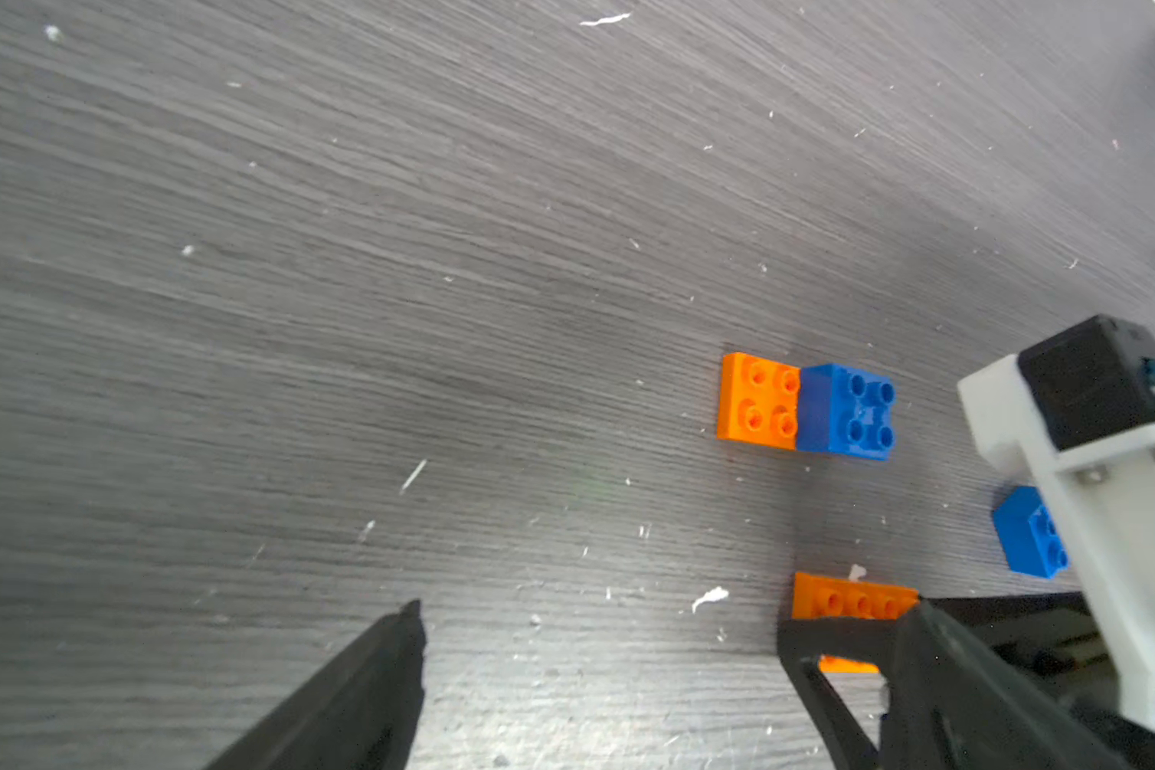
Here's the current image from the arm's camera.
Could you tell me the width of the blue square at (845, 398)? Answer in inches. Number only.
1.4

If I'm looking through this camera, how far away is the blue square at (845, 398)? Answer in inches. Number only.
7.7

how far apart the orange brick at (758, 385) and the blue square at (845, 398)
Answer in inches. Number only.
1.3

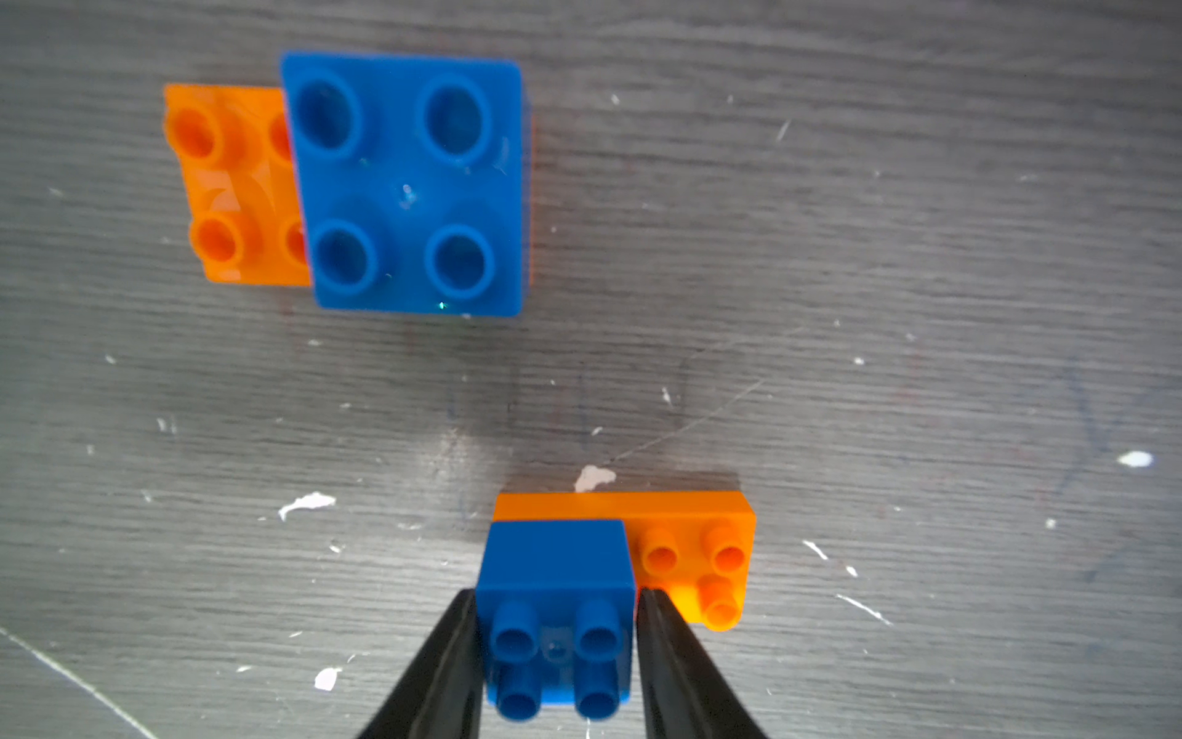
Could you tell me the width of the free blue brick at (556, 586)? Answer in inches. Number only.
1.2

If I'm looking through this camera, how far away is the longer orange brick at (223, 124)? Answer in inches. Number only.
2.7

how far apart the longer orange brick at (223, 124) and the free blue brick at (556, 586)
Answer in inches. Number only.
3.8

